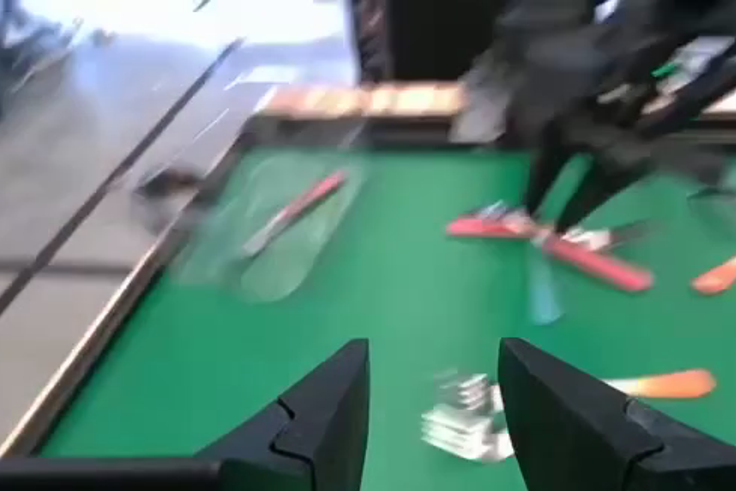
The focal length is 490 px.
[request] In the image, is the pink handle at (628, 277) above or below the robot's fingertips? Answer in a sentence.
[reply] In the image, the pink handle at (628, 277) is above the robot's fingertips.
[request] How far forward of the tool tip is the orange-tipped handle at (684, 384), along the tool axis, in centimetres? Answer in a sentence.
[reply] Depth-wise, along the approach, the orange-tipped handle at (684, 384) lies in front of the fingers by 21.3 cm.
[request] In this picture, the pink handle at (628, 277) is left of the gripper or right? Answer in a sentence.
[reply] To line up with the pink handle at (628, 277), the gripper must shift right.
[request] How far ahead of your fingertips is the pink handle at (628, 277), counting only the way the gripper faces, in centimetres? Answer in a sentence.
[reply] Looking down the gripper's axis, the fingertips are behind the pink handle at (628, 277) by 30.6 cm.
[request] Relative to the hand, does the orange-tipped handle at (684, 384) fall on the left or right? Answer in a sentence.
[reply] With the gripper as reference, the orange-tipped handle at (684, 384) sits to the right.
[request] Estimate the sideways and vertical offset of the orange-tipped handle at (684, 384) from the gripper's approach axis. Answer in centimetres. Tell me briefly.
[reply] It's 20.6 cm to the right and 14.2 cm down.
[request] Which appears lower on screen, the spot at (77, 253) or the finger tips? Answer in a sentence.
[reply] In the camera image, the finger tips appear lower than the spot at (77, 253).
